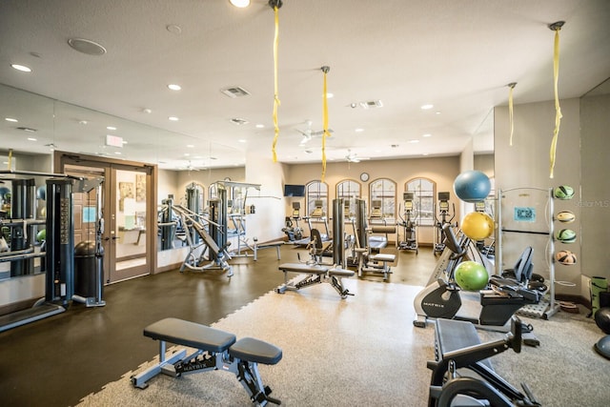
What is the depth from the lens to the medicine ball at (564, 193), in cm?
351.6
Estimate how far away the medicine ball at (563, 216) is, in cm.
353.9
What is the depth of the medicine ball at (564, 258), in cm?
350.2
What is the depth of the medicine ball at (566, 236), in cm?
358.2
